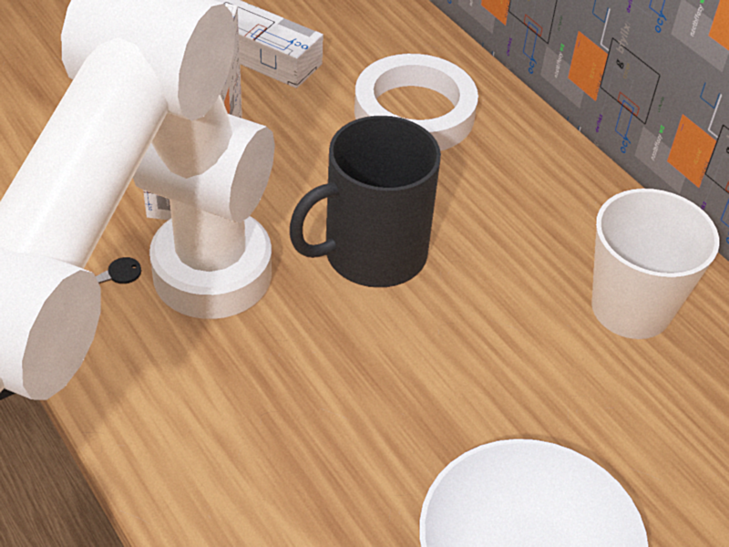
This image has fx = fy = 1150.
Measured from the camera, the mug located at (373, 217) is 0.827 meters away.
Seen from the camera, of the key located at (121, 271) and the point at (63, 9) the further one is the point at (63, 9).
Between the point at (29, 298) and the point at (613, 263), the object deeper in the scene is the point at (613, 263).
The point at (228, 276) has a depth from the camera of 0.836 meters.
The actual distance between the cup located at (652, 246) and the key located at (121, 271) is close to 0.404 meters.
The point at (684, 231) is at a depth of 0.851 meters.
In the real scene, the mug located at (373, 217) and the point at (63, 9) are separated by 0.453 meters, point to point.
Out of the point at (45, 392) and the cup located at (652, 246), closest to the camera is the point at (45, 392).
